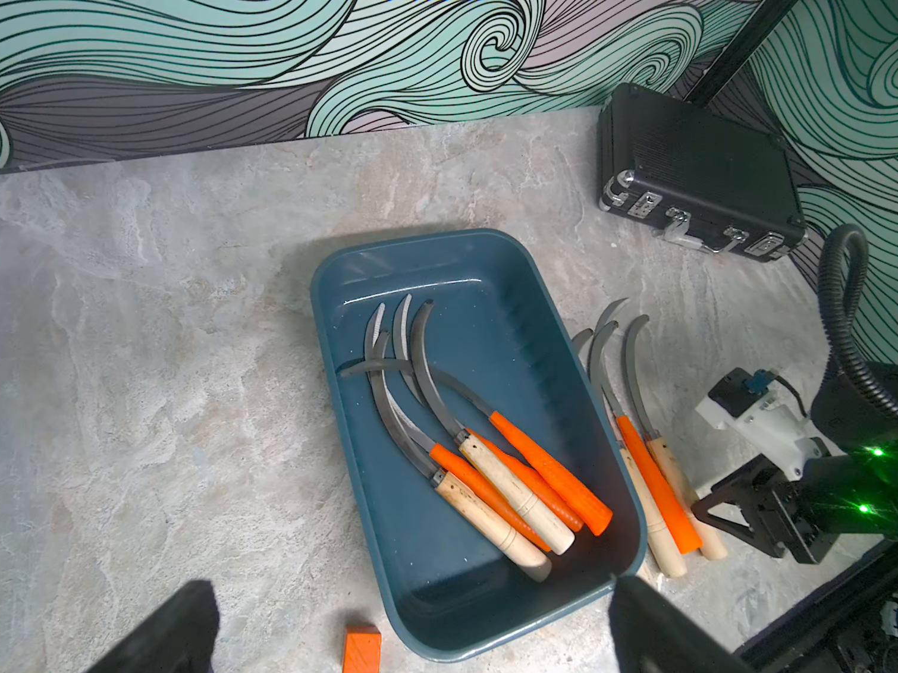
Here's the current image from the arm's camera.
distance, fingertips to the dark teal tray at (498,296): 42 cm
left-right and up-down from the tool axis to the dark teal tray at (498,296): 10 cm to the right, 7 cm down
